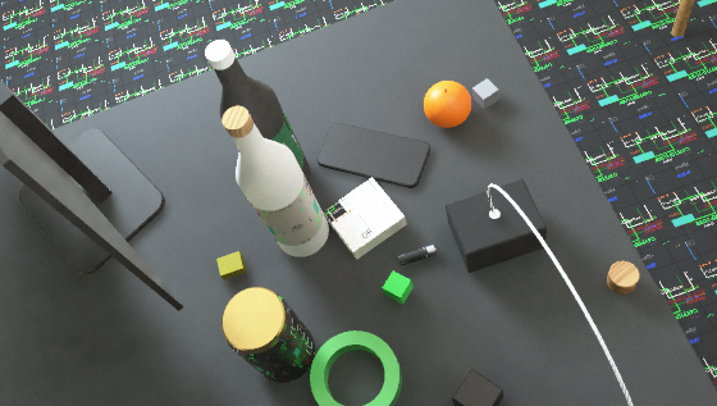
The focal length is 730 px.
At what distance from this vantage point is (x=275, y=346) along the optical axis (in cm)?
83.5

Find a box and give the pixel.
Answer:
[365, 218]

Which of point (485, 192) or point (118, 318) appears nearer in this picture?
point (485, 192)

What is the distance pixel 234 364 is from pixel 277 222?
0.204 meters

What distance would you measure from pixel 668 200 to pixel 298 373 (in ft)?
3.458

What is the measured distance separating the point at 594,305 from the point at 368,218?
0.993 feet

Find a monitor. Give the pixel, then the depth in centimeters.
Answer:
(94, 146), 116.0 centimeters

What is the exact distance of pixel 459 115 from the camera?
1029 millimetres

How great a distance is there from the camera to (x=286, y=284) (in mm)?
1007

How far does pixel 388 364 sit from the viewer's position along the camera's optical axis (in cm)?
91.2

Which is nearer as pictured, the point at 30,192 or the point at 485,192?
the point at 485,192

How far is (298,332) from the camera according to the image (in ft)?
2.880

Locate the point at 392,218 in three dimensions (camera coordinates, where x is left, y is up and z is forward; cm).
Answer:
(-4.5, -2.0, 99.4)

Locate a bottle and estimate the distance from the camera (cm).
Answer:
[275,187], 85.1 cm

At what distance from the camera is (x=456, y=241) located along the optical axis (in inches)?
38.42

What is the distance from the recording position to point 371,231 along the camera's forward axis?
0.991 metres

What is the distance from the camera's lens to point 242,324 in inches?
32.89

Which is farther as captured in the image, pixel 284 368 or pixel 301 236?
pixel 301 236

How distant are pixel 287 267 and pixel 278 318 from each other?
19.2 cm

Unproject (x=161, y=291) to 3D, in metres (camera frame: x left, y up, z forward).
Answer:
(0.232, -0.105, 0.861)
